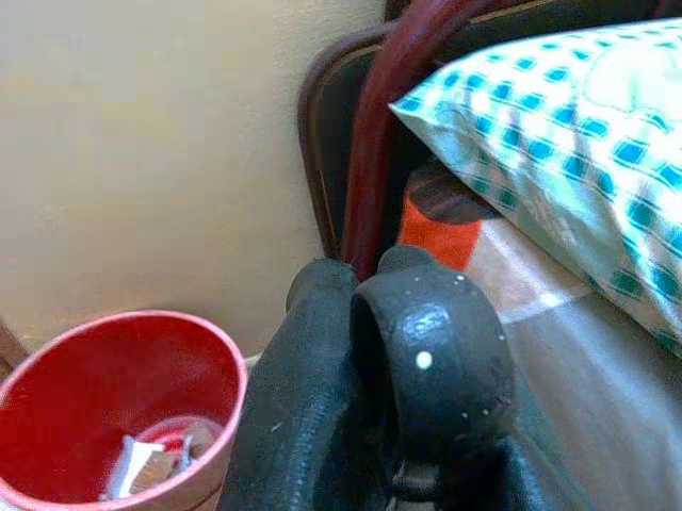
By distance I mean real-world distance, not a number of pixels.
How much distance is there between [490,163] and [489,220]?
0.048 meters

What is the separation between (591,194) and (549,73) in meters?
0.105

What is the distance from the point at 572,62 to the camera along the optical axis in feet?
1.016

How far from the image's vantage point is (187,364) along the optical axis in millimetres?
662

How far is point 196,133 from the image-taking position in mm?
478

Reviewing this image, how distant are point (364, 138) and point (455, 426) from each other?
394 mm

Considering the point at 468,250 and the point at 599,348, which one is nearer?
the point at 599,348

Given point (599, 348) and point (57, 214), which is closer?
point (599, 348)

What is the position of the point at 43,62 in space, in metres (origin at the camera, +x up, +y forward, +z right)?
(0.173, 0.395, -0.274)

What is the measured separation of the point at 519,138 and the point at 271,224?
36.1 centimetres

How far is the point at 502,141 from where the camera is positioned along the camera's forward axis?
0.317 meters

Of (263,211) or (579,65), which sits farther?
(263,211)

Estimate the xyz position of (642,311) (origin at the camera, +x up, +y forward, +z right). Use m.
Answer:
(-0.036, 0.252, 0.177)

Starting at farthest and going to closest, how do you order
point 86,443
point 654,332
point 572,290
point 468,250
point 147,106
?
point 86,443, point 147,106, point 468,250, point 572,290, point 654,332

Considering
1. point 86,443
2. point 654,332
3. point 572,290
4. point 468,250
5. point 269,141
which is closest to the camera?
point 654,332

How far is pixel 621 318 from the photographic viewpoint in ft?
0.916

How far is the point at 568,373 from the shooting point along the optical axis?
0.976 feet

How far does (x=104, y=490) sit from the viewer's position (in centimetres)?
63.7

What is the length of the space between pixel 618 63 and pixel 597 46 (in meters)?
0.032

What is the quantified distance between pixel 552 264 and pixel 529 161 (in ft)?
0.262

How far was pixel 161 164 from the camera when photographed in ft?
1.603

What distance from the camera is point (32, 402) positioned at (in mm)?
548

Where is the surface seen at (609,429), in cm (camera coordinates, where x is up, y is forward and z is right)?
(-11.5, 27.6, 17.2)
